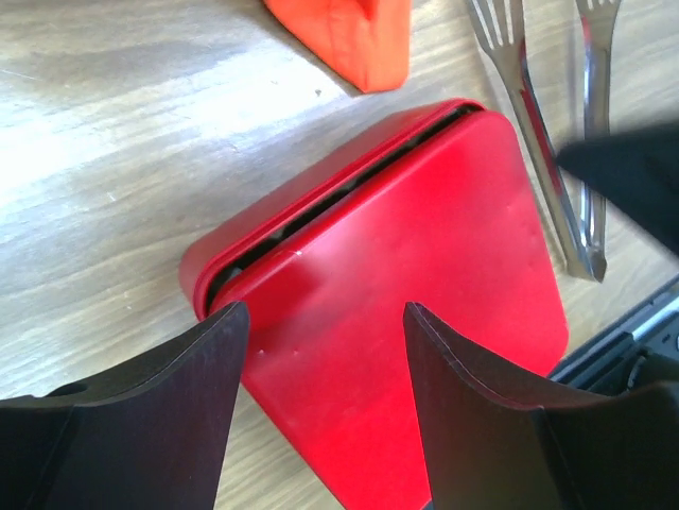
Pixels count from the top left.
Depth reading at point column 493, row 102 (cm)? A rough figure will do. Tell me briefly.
30 cm.

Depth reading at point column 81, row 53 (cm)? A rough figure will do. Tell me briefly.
18 cm.

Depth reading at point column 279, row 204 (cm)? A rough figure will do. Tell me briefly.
20 cm.

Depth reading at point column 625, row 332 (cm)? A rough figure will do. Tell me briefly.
44 cm.

